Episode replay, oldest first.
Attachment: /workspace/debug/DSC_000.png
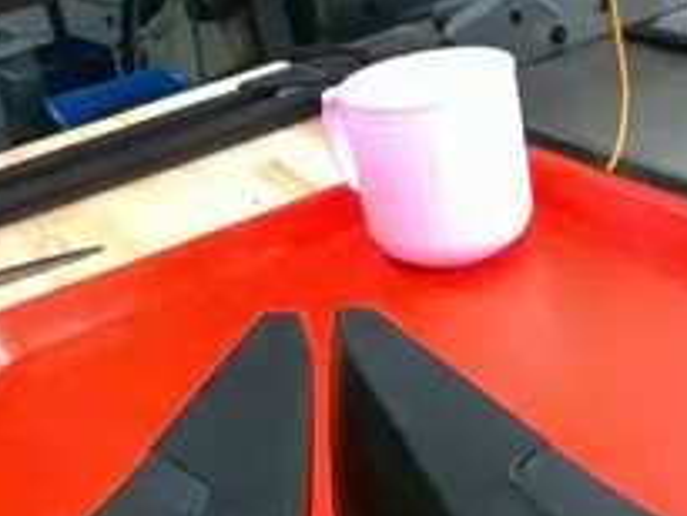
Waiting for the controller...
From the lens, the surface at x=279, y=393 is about 8 centimeters away.
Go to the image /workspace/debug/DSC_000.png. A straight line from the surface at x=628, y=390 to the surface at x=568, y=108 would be 314 centimeters long.
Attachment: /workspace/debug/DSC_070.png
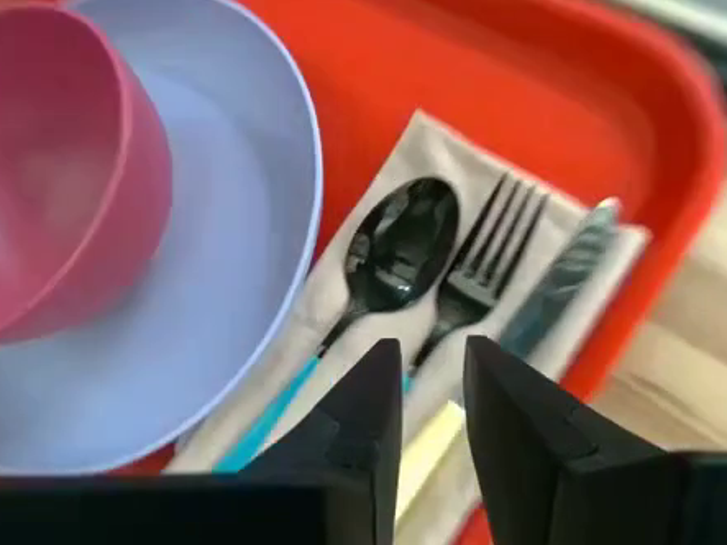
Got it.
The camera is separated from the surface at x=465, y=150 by 24 centimeters.
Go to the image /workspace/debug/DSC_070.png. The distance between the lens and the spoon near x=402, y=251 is 22 centimeters.
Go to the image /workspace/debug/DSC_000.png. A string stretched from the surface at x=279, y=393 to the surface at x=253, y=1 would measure 311 centimeters.
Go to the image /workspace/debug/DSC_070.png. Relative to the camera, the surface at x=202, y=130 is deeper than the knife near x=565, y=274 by 8 centimeters.
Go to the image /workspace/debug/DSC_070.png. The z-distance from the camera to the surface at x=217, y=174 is 28 centimeters.
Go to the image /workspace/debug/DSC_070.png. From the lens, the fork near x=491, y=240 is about 23 centimeters away.
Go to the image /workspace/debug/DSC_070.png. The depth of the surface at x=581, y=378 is 20 centimeters.
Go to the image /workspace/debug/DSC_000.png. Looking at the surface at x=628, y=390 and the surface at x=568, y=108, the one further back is the surface at x=568, y=108.
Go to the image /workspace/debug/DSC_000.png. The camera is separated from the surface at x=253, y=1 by 309 centimeters.
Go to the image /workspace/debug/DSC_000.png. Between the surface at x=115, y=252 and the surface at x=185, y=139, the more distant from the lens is the surface at x=185, y=139.
